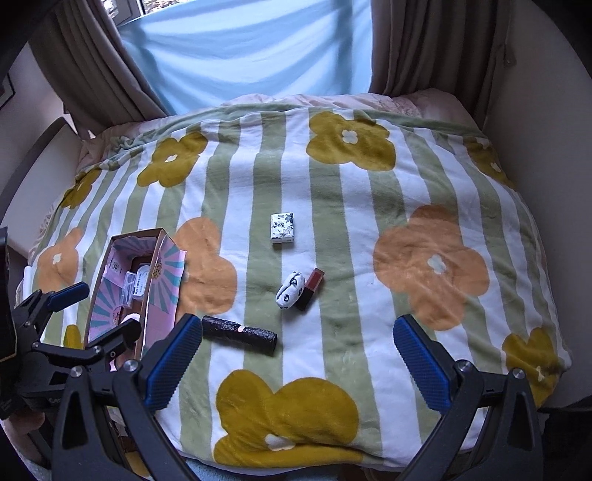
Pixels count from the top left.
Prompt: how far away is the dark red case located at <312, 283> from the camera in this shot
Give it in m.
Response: About 0.420 m from the camera.

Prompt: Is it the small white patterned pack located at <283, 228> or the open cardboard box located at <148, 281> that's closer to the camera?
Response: The open cardboard box, by the look of it.

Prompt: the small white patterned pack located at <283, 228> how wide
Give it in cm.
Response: Somewhere near 4.9 cm.

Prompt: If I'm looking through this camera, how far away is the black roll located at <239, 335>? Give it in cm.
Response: Maybe 37.8 cm.

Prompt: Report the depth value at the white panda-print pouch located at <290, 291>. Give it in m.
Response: The depth is 0.390 m.

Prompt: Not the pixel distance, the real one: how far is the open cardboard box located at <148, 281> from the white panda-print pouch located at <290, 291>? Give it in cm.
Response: Estimated: 26.0 cm.

